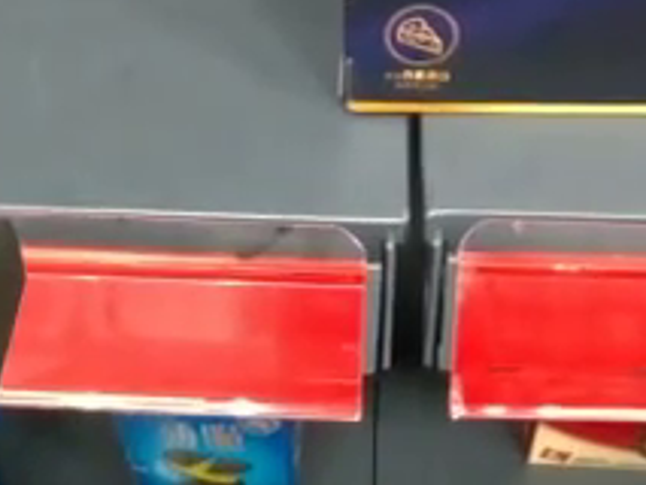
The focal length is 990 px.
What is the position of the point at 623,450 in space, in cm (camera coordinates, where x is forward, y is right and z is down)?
(60.6, 18.7, 12.9)

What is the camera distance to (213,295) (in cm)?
22.0

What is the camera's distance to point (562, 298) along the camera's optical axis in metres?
0.216

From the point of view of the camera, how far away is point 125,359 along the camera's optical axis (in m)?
0.228

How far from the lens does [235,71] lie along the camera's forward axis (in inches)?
10.13

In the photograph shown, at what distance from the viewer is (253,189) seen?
229mm

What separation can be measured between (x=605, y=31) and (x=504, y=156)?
0.035m

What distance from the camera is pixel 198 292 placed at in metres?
0.220

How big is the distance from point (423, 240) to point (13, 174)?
0.319ft

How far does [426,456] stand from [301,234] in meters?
0.434

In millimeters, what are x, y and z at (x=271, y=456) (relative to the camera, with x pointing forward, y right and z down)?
(543, -28, 118)

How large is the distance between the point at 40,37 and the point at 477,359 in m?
0.144

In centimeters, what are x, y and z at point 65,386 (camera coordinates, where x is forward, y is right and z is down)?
(23.2, -6.0, 3.4)

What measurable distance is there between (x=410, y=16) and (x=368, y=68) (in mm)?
17

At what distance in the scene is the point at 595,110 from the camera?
0.238 metres

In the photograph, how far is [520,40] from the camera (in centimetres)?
22.5

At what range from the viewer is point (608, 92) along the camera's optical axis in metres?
0.233
